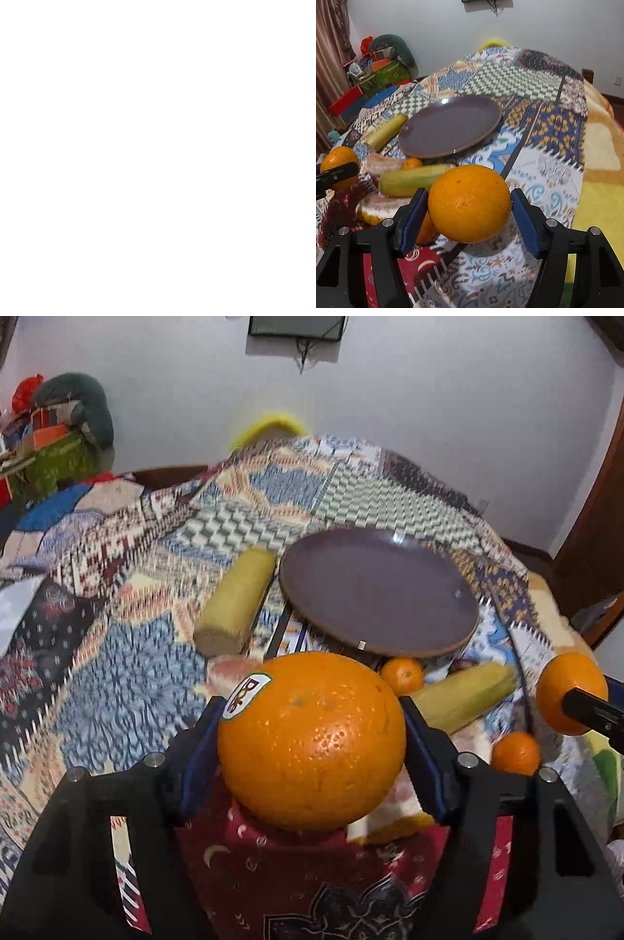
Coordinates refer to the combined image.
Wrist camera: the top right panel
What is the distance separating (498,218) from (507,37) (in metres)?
1.482

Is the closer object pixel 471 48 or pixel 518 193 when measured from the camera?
pixel 518 193

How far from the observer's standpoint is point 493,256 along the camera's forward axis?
126 mm

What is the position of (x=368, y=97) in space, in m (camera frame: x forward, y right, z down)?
(1.477, -1.160, -0.646)

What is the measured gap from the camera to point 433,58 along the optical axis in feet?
4.711

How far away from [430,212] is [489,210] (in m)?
0.041

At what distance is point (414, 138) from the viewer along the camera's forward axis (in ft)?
0.945

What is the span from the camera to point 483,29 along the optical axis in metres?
1.094

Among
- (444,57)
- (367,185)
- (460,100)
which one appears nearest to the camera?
(367,185)

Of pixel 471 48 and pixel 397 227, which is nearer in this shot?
pixel 397 227

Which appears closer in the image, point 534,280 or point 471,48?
point 534,280

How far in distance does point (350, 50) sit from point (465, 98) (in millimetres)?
2176

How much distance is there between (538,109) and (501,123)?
8.1 cm

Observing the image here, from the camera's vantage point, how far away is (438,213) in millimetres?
98

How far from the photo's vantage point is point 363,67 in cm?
133.1

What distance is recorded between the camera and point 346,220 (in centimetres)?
17.0

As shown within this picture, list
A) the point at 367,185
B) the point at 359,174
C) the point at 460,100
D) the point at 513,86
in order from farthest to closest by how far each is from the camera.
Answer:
the point at 513,86
the point at 460,100
the point at 359,174
the point at 367,185

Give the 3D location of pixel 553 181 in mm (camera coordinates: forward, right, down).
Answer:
(171, 100, 33)

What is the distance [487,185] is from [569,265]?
12.3 cm

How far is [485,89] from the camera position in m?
0.404

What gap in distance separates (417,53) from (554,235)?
187.6 cm

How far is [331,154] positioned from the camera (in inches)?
6.12

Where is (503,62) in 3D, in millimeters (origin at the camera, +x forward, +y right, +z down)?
(491, 119, -322)
